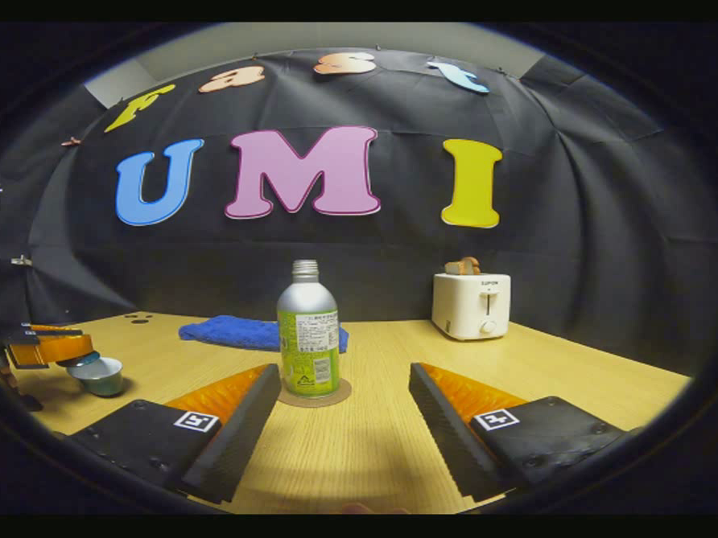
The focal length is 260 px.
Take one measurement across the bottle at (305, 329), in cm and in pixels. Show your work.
Physical size ≈ 6.6 cm
Edges: (277, 331), (339, 327)
Apparent size = √((339 - 277)² + (331 - 327)²) = 62 px
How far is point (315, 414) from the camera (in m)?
0.232
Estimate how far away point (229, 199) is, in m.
0.555
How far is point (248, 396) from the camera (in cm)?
10.3
